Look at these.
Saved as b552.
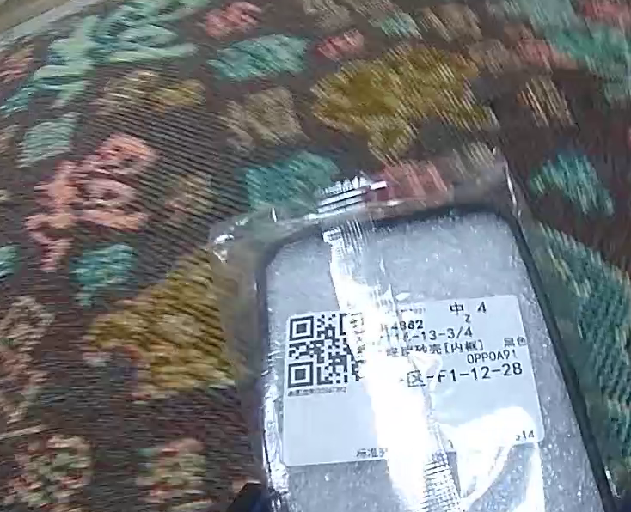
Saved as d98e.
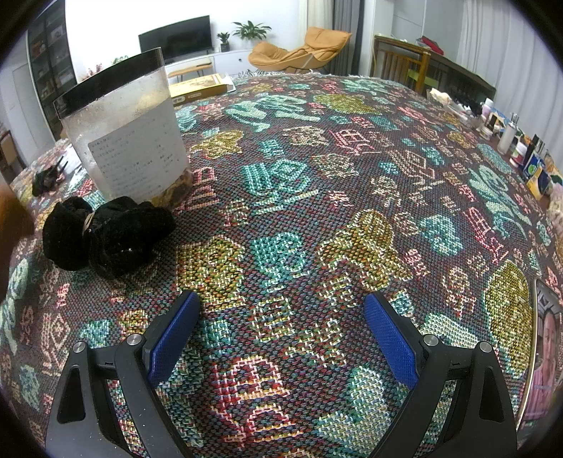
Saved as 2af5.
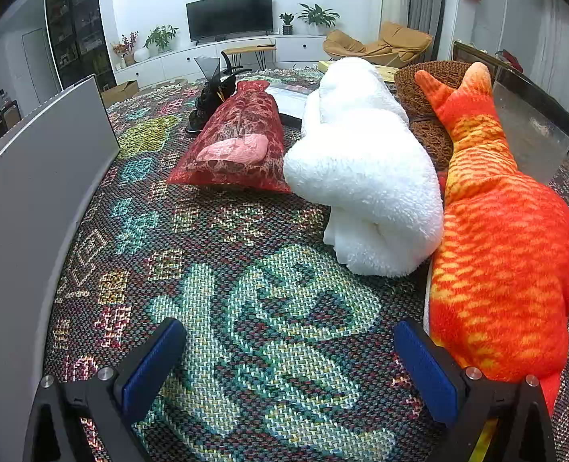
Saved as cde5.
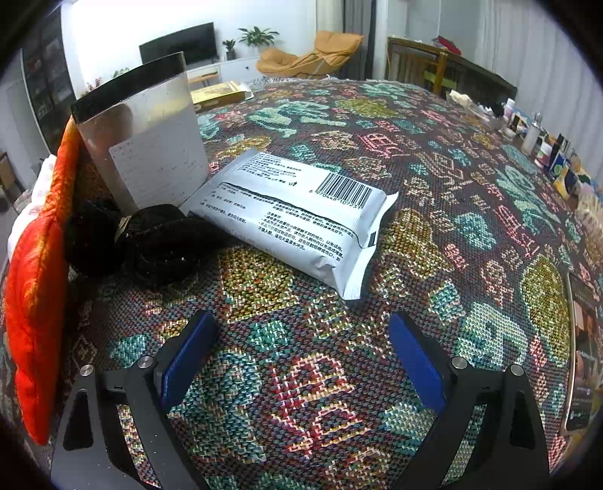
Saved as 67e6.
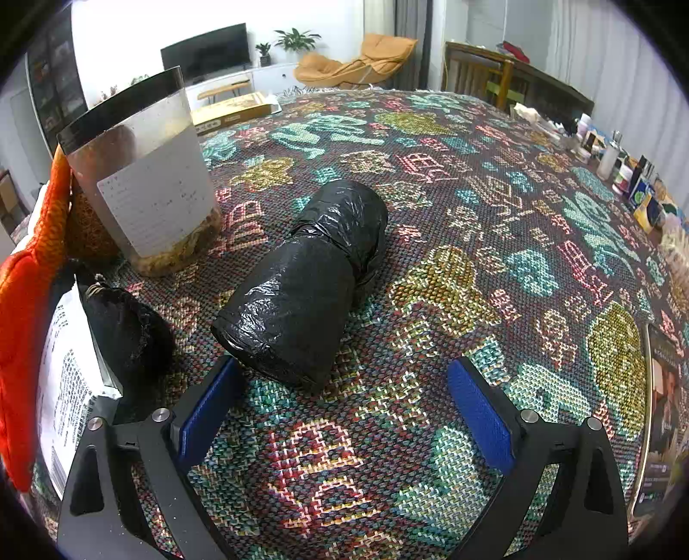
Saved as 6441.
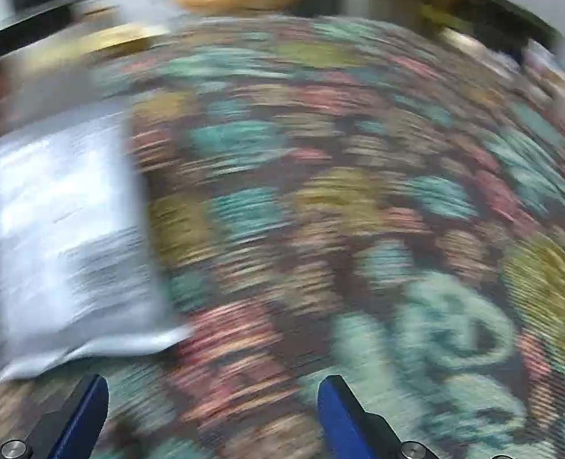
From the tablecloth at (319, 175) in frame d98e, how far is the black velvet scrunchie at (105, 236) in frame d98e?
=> About 0.165 m
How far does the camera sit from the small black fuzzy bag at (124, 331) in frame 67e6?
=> About 0.088 m
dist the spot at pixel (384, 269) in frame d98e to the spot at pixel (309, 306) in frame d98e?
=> About 0.051 m
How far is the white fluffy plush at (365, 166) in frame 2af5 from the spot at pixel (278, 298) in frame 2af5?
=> About 0.074 m
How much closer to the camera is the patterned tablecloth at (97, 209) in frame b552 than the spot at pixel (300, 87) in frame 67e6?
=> 1.835 m
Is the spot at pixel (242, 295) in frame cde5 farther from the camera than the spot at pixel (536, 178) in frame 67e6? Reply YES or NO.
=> NO
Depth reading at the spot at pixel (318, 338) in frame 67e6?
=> About 0.093 m
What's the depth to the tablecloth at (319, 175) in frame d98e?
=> About 0.180 m
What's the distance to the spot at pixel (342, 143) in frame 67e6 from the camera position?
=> About 0.251 m
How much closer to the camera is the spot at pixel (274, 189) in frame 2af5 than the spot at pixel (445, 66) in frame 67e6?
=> 1.377 m
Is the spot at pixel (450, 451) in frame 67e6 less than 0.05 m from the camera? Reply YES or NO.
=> NO
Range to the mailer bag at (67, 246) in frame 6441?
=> About 0.131 m
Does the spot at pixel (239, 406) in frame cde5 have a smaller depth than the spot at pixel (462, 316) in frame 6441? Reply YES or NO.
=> YES
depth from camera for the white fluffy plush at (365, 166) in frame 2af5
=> About 0.094 m
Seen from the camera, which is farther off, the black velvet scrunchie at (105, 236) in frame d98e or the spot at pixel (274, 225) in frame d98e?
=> The spot at pixel (274, 225) in frame d98e
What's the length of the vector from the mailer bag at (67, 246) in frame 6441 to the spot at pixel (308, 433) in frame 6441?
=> About 0.127 m
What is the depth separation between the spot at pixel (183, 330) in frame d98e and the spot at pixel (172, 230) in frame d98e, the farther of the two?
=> About 0.048 m
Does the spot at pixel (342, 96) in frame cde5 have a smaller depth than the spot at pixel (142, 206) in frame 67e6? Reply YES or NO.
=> NO
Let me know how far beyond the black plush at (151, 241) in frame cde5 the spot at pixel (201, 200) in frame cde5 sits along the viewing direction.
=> About 0.028 m
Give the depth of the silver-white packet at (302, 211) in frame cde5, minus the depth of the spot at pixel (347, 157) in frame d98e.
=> -0.070 m
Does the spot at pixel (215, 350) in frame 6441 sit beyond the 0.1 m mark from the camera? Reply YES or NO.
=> YES
